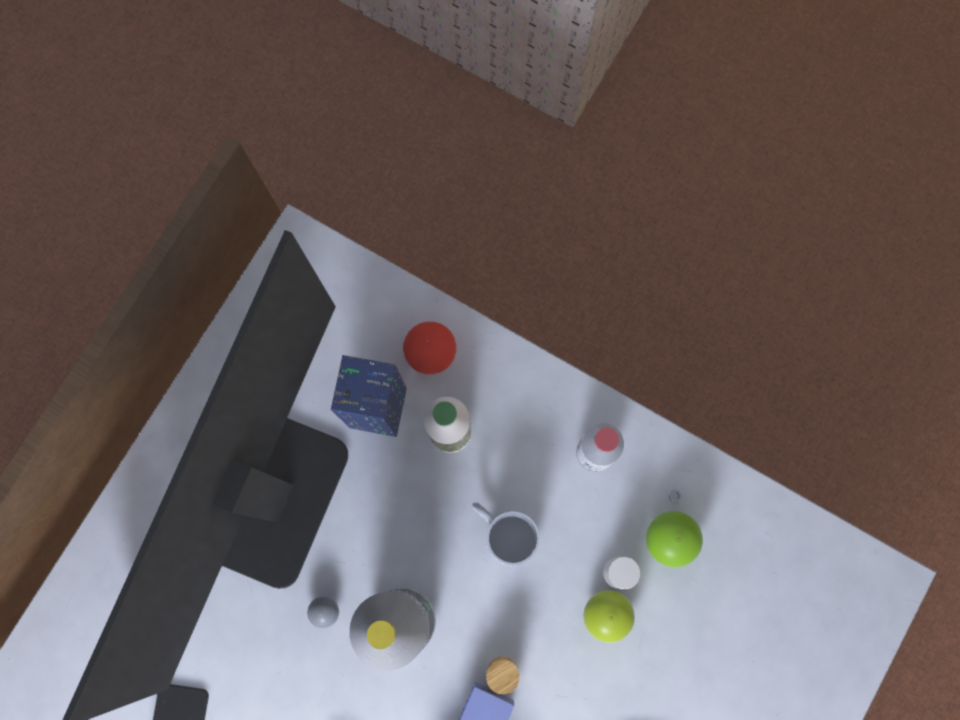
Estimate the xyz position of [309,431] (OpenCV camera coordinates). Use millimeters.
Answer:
(-238, 100, 1518)

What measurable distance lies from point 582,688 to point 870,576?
1.381 ft

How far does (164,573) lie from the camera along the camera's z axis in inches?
45.73

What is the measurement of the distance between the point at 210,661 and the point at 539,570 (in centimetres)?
46.1

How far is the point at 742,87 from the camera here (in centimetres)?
237.1

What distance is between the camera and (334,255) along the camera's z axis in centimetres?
157.6

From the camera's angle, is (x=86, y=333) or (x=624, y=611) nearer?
(x=624, y=611)

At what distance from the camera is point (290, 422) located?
4.989 feet

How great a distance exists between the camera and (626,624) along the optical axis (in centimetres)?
141.9

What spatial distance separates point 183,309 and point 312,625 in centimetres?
48.9

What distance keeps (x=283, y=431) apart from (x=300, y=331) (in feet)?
0.789

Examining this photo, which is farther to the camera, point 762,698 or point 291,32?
point 291,32

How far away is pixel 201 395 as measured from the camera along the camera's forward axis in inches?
60.60

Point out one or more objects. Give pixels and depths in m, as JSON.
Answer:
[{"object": "box", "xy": [369, 395], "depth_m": 1.349}, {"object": "bottle", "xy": [392, 628], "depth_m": 1.174}]

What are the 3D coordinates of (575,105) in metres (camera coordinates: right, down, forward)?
(0.197, -0.525, 2.245)

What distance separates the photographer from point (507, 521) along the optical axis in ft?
4.913

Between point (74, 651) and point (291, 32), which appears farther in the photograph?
point (291, 32)

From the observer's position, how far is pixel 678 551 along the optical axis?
4.678ft
